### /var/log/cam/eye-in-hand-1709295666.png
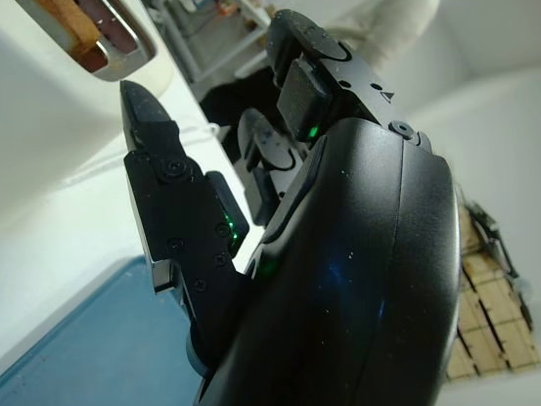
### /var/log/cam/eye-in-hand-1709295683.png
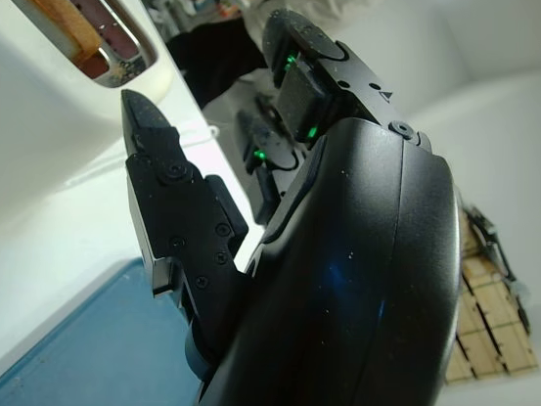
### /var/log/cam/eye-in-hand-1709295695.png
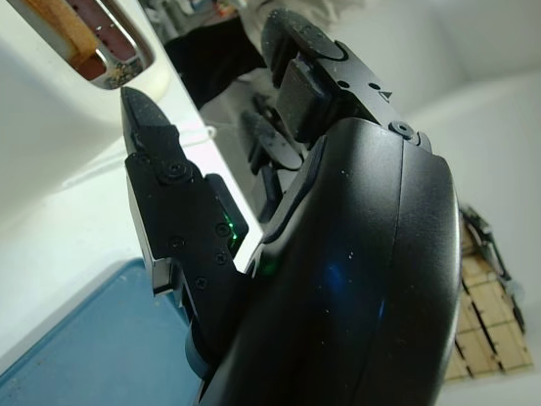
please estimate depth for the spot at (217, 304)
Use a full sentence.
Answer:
The distance between the lens and the spot at (217, 304) is 67mm.
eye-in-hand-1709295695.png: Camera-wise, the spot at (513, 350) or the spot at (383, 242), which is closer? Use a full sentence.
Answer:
Of the spot at (383, 242) and the spot at (513, 350), the one nearer the lens is the spot at (383, 242).
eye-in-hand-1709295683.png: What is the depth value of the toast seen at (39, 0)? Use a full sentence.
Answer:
The range from the camera to the toast seen at (39, 0) is 113mm.
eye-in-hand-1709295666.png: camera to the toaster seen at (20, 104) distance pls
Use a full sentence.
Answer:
Measured from the camera, the toaster seen at (20, 104) is 112mm away.
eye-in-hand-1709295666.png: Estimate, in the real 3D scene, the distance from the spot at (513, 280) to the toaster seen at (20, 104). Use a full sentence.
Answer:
A straight line from the spot at (513, 280) to the toaster seen at (20, 104) would be 2990mm long.
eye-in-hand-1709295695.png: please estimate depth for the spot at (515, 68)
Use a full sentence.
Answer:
The z-distance from the camera to the spot at (515, 68) is 2511mm.
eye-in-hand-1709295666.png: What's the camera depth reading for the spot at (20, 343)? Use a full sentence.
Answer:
Along the camera's viewing axis, the spot at (20, 343) is 186mm out.
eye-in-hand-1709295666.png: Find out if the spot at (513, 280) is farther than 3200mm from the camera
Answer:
No
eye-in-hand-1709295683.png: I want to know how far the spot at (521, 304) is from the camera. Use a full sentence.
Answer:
The camera sees the spot at (521, 304) at a depth of 2381mm.
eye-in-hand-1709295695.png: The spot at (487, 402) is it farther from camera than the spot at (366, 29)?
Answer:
No
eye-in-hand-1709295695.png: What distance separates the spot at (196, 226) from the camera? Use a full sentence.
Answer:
The estimated depth of the spot at (196, 226) from the camera is 75mm.
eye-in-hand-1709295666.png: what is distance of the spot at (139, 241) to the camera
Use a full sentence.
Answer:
The distance between the lens and the spot at (139, 241) is 307mm.
